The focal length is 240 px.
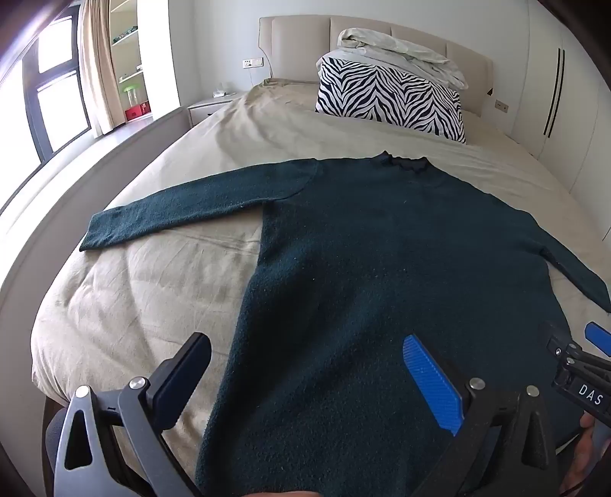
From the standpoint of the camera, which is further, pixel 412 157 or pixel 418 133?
pixel 418 133

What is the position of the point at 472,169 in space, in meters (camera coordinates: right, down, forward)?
(0.467, -0.251, 0.488)

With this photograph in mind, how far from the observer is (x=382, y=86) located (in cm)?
67.3

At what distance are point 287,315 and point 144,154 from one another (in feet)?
5.347

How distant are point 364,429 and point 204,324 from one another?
176 millimetres

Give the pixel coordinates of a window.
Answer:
(50, 88)

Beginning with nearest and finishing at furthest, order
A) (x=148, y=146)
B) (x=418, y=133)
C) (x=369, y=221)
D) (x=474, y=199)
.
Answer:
(x=369, y=221) < (x=474, y=199) < (x=418, y=133) < (x=148, y=146)

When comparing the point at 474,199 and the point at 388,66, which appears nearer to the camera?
the point at 474,199

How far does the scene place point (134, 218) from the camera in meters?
0.328

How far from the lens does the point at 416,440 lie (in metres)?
0.135

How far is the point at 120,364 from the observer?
0.578 feet

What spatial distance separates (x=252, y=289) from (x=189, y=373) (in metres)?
0.153

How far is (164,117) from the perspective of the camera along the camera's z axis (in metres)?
1.287

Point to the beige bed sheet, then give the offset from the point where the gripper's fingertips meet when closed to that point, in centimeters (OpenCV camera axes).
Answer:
(133,298), offset (-20.5, 1.1, 10.0)

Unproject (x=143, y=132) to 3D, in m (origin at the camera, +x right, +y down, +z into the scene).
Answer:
(-1.059, -0.856, 1.123)

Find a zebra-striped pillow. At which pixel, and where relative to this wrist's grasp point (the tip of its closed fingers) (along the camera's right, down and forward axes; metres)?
(389, 99), offset (0.325, -0.637, 0.555)

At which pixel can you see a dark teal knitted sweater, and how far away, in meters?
(382, 249), 0.274 meters

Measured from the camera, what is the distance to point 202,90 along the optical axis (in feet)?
6.012

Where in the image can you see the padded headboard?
(298, 41)

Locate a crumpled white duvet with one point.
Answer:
(404, 50)

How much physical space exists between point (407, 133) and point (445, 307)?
645 mm

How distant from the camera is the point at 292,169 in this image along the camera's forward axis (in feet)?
1.278

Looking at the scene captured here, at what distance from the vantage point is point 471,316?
0.209m
